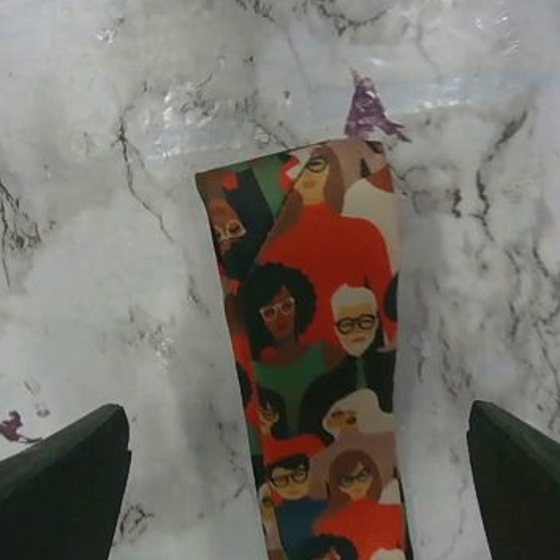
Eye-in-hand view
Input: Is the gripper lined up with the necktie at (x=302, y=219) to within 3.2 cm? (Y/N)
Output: N
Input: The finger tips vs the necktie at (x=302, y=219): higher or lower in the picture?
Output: lower
